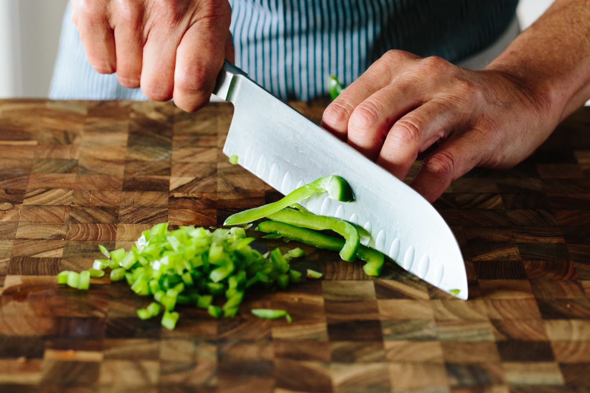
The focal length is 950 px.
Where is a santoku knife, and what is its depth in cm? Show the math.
Pixel: (327, 154)
Opposite edges: (215, 88), (467, 281)
Apparent size = sqrt((467 - 215)^2 + (281 - 88)^2) = 317 px
Real size: about 17.7 cm
Distance = focal length * real size / apparent size = 950 * 17.7 / 317 = 53.0 cm
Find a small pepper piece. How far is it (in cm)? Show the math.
Pixel: (294, 197)
Opposite edges: (224, 223), (347, 183)
Apparent size = sqrt((347 - 224)^2 + (223 - 183)^2) = 129 px
Real size: about 7.4 cm
Distance = focal length * real size / apparent size = 950 * 7.4 / 129 = 54.5 cm
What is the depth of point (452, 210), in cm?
58.2
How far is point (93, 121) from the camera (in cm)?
64.7
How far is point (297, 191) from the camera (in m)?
0.537
